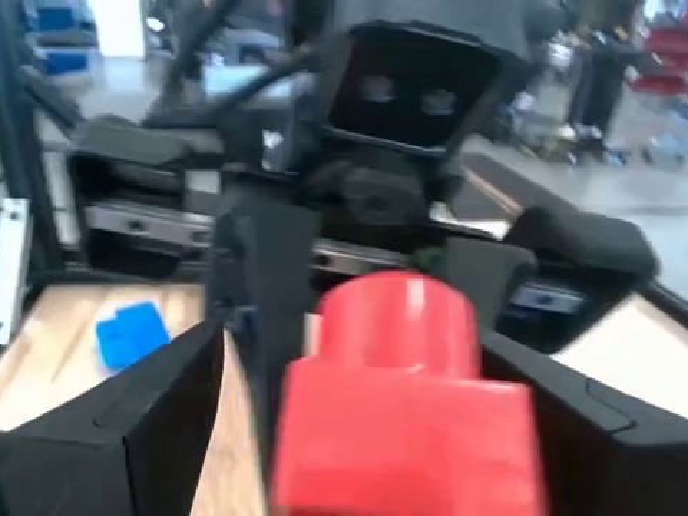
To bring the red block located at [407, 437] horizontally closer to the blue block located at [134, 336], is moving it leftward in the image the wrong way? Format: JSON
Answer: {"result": "no"}
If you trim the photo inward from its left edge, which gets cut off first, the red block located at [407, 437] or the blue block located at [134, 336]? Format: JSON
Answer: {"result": "the blue block"}
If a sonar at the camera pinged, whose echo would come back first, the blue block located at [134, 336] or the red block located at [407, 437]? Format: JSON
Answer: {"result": "the red block"}
